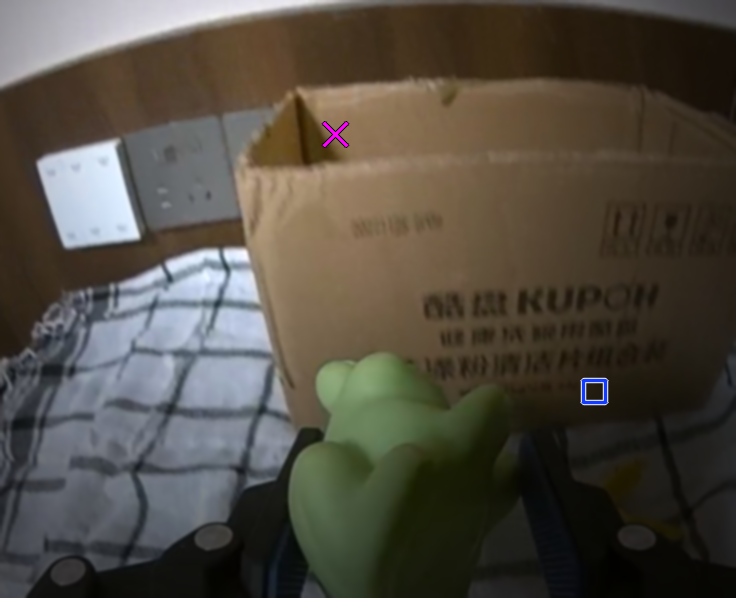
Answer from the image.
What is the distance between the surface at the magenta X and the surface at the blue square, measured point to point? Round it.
I'd say 21 centimetres.
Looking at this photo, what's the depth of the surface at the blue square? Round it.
That's 23 centimetres.
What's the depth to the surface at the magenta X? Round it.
I'd say 31 centimetres.
